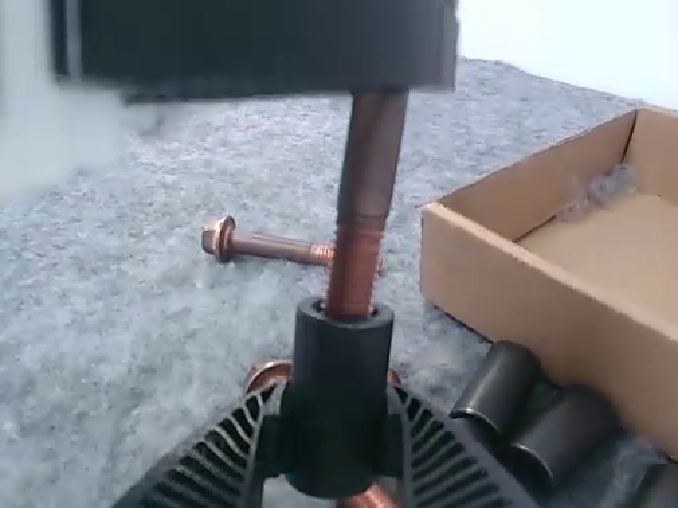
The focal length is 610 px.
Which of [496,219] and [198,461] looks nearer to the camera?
[198,461]

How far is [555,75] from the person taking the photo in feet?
1.631

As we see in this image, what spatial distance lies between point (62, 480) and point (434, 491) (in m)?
0.132

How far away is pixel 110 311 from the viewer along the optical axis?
242mm

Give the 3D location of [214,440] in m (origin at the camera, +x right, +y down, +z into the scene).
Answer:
(-0.022, 0.032, 0.106)

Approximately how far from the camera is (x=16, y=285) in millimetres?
256

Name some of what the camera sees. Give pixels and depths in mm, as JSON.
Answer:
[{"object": "black sleeve", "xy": [340, 352], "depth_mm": 112}]

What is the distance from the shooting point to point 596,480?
6.74 inches

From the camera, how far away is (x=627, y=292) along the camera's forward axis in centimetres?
25.2

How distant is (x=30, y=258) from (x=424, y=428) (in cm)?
22.4

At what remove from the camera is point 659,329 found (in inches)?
6.38

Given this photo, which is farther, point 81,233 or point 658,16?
point 658,16

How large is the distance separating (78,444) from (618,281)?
0.216 metres

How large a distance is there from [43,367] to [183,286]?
6.0 cm

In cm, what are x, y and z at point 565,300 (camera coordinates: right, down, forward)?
(6.9, 1.4, 18.3)

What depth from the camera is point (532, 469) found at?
171mm

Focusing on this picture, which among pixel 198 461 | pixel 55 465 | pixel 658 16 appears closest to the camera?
pixel 198 461

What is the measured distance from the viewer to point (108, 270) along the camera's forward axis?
0.264 m
